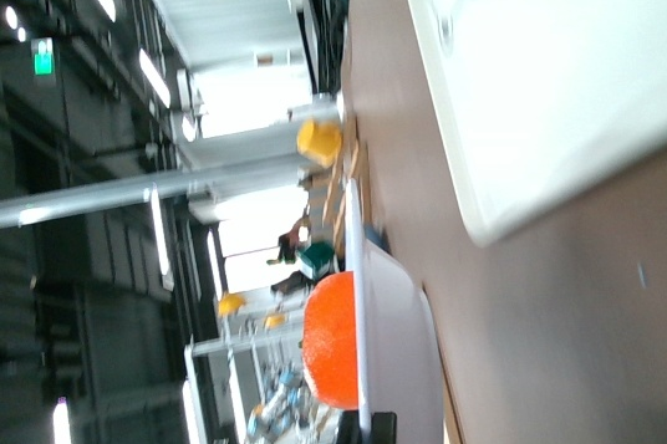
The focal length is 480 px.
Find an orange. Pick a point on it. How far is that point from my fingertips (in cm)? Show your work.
Where the fingertips would meet: pixel (369, 435), depth ≈ 16.4 cm
Orange: pixel (330, 326), depth ≈ 20.8 cm
Ahead = object depth − fingertip depth = 20.8 − 16.4 = 4.4 cm
Right of the fingertips ≈ -2.0 cm
Down from the fingertips ≈ -3.1 cm
Straight-line distance = √(ahead² + right² + down²) = √(4.4² + (-2.0)² + (-3.1)²) = 5.7 cm
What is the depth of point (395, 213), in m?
0.766
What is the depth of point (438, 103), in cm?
40.2
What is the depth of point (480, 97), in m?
0.335
